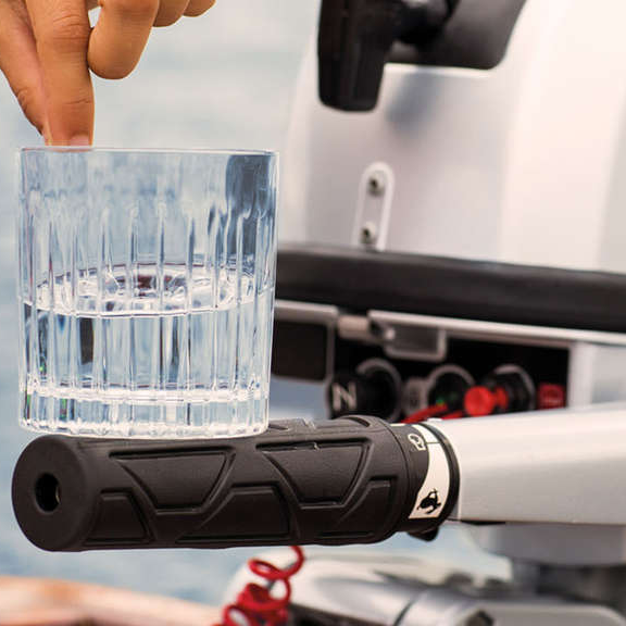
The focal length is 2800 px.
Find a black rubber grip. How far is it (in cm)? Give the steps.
Pixel: (236, 488)
Endpoints: (12, 498), (457, 476)
Apparent span = √((457 − 12)² + (498 − 476)²) = 446 px
Physical span ≈ 13.4 cm
Distance from the camera = focal length × physical span / apparent span = 2800 × 13.4 / 446 = 84.1 cm
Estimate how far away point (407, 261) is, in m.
1.067
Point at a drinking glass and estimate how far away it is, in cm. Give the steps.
Pixel: (145, 291)
Endpoints: (141, 150), (148, 434)
Apparent span = √((148 − 141)² + (434 − 150)²) = 284 px
Physical span ≈ 8.4 cm
Distance from the camera = focal length × physical span / apparent span = 2800 × 8.4 / 284 = 82.8 cm
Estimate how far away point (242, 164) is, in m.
0.818
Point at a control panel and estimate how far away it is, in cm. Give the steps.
Pixel: (421, 374)
Endpoints: (272, 362), (565, 386)
Apparent span = √((565 − 272)² + (386 − 362)²) = 294 px
Physical span ≈ 11.5 cm
Distance from the camera = focal length × physical span / apparent span = 2800 × 11.5 / 294 = 109.5 cm
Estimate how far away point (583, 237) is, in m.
1.054
